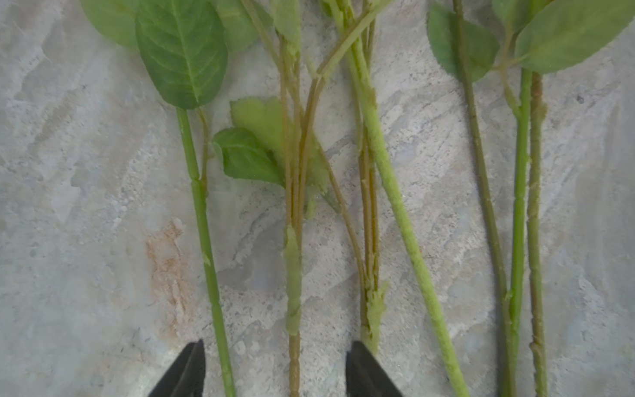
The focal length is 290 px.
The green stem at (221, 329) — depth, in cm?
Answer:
From the lens, the green stem at (221, 329) is about 13.3 cm away.
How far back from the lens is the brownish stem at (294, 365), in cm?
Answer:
Along the camera's viewing axis, the brownish stem at (294, 365) is 14.4 cm out.
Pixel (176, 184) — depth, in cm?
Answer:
The z-distance from the camera to pixel (176, 184) is 14.2 cm.
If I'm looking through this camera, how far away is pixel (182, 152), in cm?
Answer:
Pixel (182, 152) sits 14.4 cm from the camera.
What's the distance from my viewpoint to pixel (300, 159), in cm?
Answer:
Relative to the camera, pixel (300, 159) sits at a depth of 14.1 cm.
